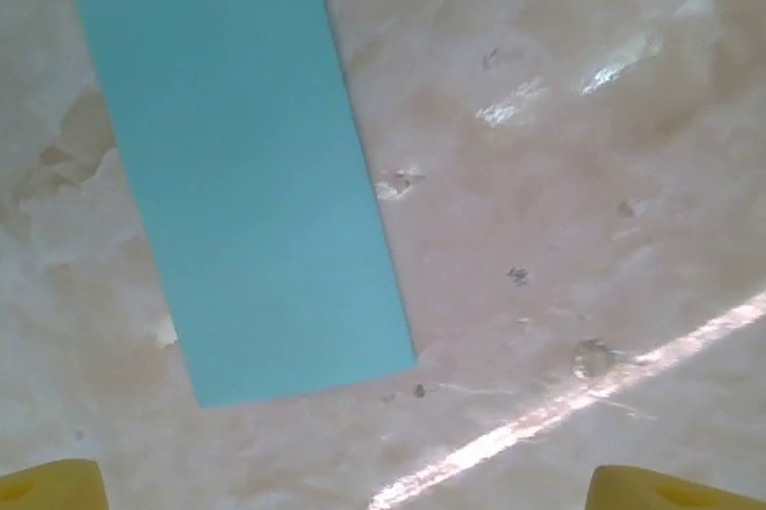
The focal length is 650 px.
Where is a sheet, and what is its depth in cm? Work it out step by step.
Location: (237, 138)
Edges: (126, 166), (351, 107)
Apparent span = √((351 − 126)² + (166 − 107)²) = 233 px
Physical span ≈ 9.2 cm
Distance = focal length × physical span ÷ apparent span = 650 × 9.2 ÷ 233 = 25.7 cm
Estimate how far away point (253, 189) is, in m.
0.249
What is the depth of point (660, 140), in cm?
22.3
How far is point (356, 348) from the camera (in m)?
0.253
